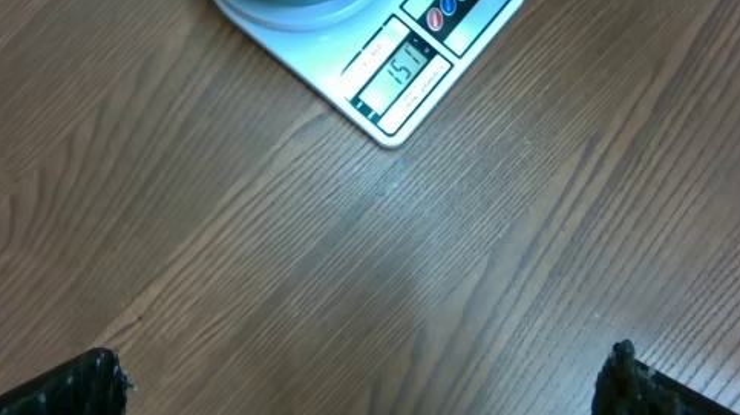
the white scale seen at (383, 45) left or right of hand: right
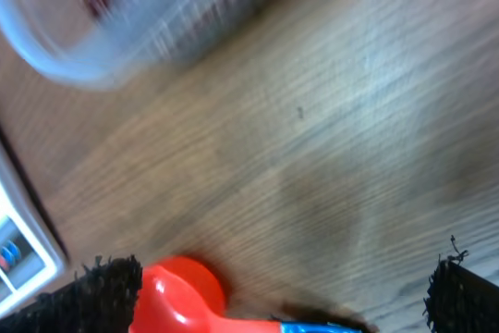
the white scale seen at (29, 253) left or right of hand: left
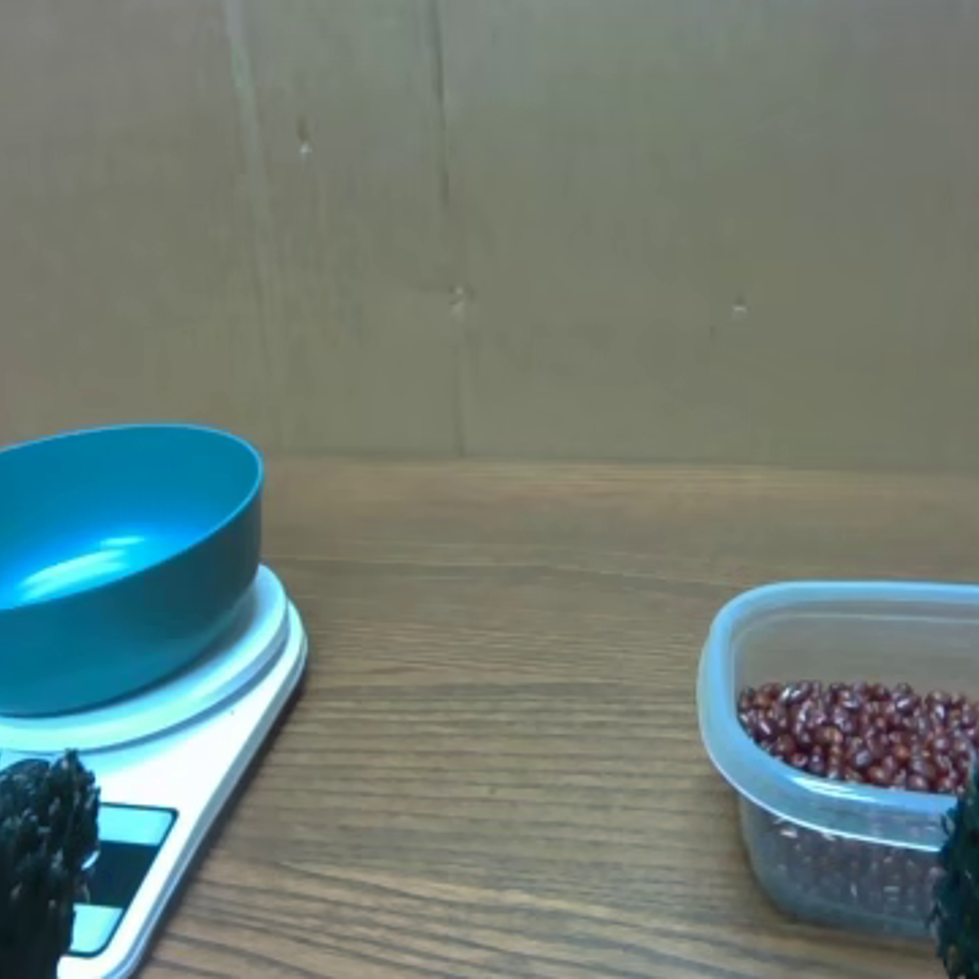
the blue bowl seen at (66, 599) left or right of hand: left
